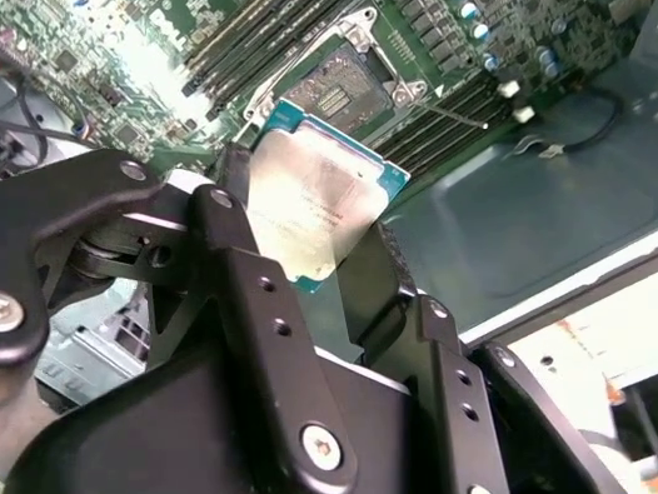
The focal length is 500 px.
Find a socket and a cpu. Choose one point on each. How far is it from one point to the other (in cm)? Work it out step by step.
Socket: pixel (349, 81), depth ≈ 31.2 cm
Cpu: pixel (319, 204), depth ≈ 15.1 cm
Gap in the image plane ≈ 9.8 cm
Depth gap = 31.2 − 15.1 = 16.1 cm
Total distance = √(gap in the image plane² + depth gap²) = √(9.8² + 16.1²) = 18.8 cm
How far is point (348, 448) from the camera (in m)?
0.067
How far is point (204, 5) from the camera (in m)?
0.295
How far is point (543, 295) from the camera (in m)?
0.213
